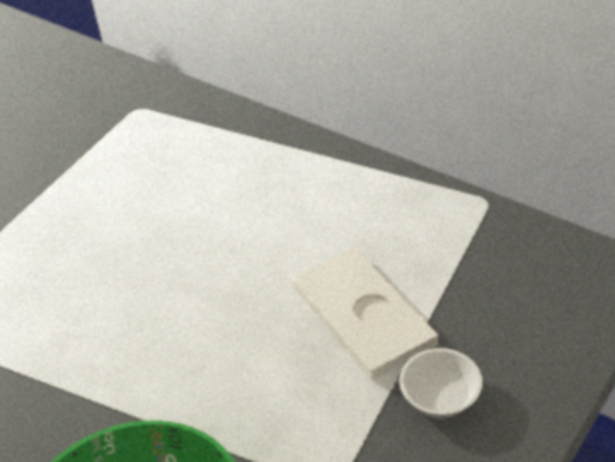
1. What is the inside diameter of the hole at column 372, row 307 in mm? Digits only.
32
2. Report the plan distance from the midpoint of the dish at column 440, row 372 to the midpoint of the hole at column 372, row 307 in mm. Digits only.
96
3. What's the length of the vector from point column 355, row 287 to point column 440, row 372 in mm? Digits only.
111
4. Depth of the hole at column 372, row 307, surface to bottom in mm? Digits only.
5
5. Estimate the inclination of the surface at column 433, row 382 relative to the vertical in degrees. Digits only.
90
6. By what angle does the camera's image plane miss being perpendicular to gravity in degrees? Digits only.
48
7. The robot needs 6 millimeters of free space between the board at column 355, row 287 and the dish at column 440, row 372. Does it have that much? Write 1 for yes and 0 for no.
1
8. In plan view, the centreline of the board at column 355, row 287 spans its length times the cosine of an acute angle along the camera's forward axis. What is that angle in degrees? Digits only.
26
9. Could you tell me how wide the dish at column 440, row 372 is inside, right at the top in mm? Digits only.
58
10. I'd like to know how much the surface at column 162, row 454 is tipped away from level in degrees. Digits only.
62
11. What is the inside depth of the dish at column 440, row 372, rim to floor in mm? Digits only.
14
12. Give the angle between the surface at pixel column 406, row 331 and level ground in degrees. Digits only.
0
